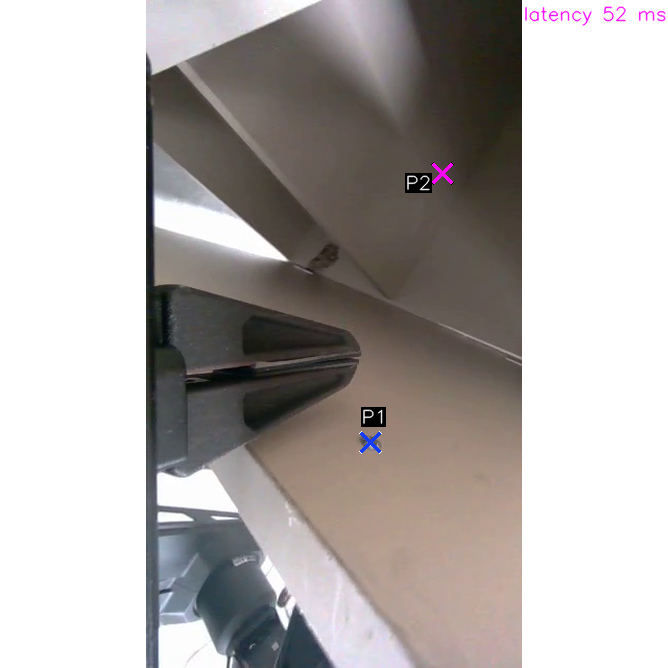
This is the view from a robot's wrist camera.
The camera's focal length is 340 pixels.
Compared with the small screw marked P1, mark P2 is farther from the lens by 0.32 m.
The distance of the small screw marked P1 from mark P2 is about 0.43 m.
